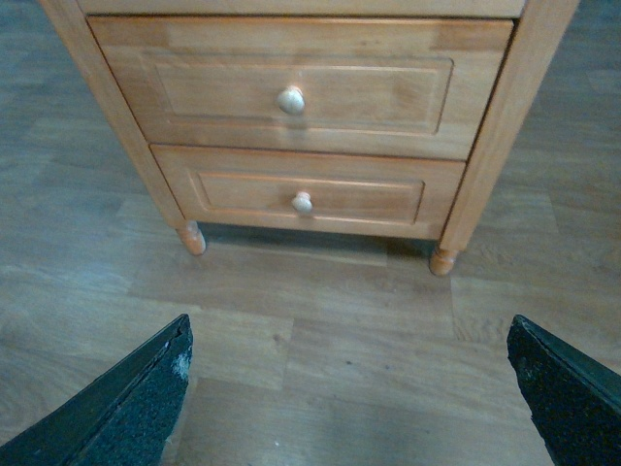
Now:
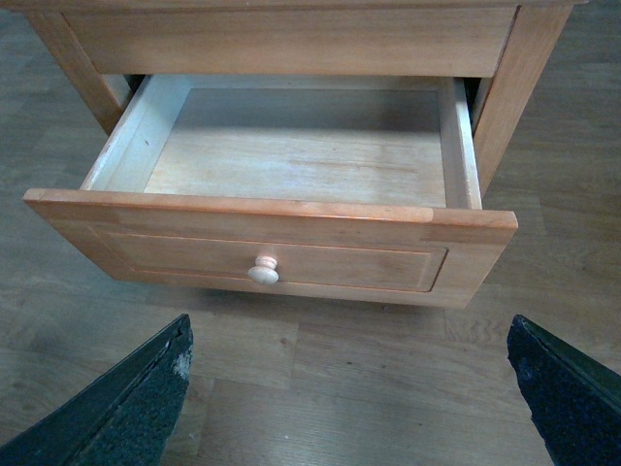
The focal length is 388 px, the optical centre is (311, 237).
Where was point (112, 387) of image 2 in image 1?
on the gripper
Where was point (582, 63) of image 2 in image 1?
[587, 69]
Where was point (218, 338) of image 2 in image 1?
[205, 333]
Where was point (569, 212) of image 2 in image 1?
[581, 210]
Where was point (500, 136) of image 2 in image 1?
[523, 93]
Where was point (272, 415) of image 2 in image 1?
[261, 418]
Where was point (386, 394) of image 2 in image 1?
[389, 397]
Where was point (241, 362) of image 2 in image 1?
[228, 360]
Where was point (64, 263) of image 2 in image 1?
[42, 252]
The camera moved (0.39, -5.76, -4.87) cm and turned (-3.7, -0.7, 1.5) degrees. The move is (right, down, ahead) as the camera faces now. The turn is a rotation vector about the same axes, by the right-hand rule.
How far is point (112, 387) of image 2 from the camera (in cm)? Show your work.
Match in image 1: it moves with the camera, so can't triangulate
Depth ≈ 7.1 cm
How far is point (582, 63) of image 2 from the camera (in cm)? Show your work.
Match in image 1: (587, 69)
Lens distortion: small
Without the rotation = (587, 69) rotated by (3.7, 0.7, -1.5) degrees = (598, 29)
Disparity in y = 29 − 63 = -34 px
Pixels from centre = 29 − 237 = -208 px
Depth = (focal length × move down − pixels from centre × move ahead) / disparity = (388 × (-5.76) − (-208) × (-4.87)) / (-34) = (-2234.88 − 1012.96) / (-34) = -3247.84 / (-34) = 95.5 cm
